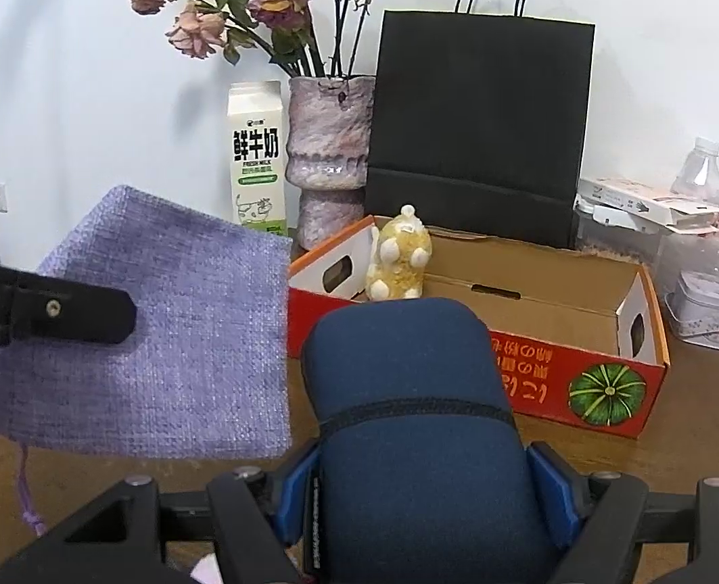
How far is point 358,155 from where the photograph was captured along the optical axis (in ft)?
2.036

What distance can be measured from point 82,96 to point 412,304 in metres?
1.138

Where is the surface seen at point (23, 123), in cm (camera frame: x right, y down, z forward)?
(-95.8, -48.5, 112.4)

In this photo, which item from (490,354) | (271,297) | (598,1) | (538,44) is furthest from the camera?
(598,1)

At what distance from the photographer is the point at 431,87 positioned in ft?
1.784

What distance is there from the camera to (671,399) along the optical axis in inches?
15.12

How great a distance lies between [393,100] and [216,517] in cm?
56.5

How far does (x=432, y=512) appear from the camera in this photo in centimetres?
10.5

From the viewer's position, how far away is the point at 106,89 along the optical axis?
92.8cm

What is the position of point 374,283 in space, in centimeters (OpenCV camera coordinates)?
(1.5, -0.9, 51.7)

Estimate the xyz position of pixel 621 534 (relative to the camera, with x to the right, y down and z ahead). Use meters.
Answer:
(0.040, 0.038, 0.064)

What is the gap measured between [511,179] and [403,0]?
0.316 m

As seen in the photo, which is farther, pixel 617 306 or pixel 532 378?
pixel 617 306

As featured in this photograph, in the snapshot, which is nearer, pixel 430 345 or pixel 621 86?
pixel 430 345

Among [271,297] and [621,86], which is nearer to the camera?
[271,297]

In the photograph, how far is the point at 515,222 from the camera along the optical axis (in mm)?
549

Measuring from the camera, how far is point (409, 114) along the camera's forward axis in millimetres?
568

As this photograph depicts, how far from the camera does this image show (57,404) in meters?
0.146

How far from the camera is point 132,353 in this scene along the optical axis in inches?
6.72

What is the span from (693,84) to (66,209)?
1338mm

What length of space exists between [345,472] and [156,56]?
96.2 cm

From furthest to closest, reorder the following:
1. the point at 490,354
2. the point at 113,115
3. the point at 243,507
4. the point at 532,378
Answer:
the point at 113,115 > the point at 532,378 > the point at 490,354 > the point at 243,507

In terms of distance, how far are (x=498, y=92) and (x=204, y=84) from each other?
21.52 inches
